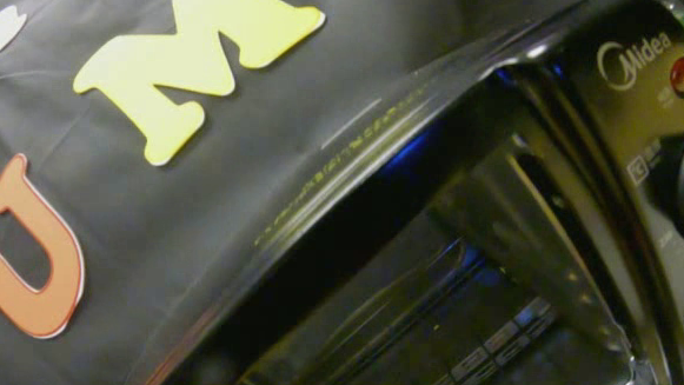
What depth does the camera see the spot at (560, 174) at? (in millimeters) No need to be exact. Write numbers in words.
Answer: Seventy-two millimetres
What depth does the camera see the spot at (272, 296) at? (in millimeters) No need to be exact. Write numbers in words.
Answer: Sixty-five millimetres
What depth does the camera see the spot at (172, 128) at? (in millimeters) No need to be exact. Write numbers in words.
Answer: Five hundred sixteen millimetres
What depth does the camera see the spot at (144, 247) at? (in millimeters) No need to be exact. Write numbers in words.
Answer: Five hundred three millimetres
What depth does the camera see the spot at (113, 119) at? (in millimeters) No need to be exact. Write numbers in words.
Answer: Five hundred three millimetres
